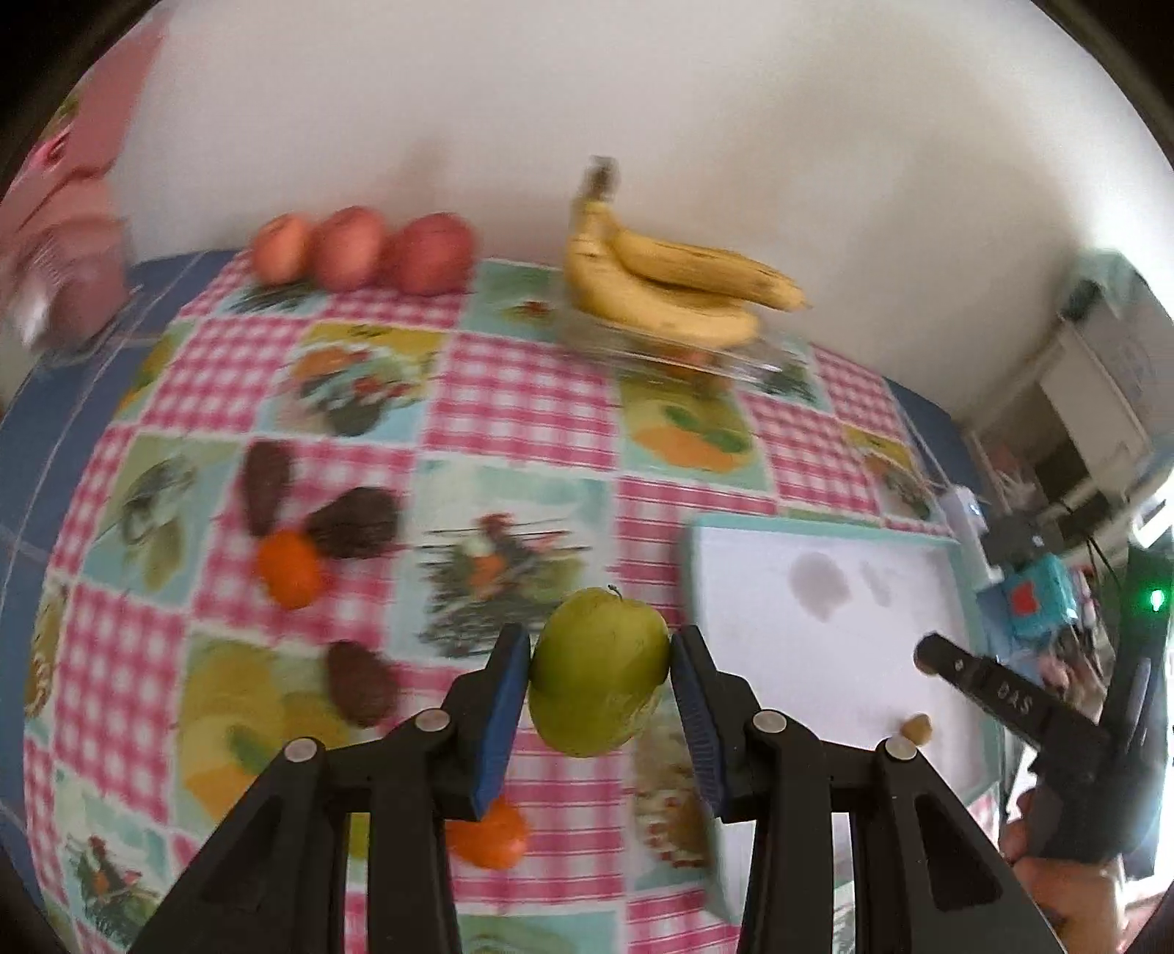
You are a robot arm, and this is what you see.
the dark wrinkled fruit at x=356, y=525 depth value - 7.9 inches
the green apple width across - 1.4 inches
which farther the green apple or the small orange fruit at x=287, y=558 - the small orange fruit
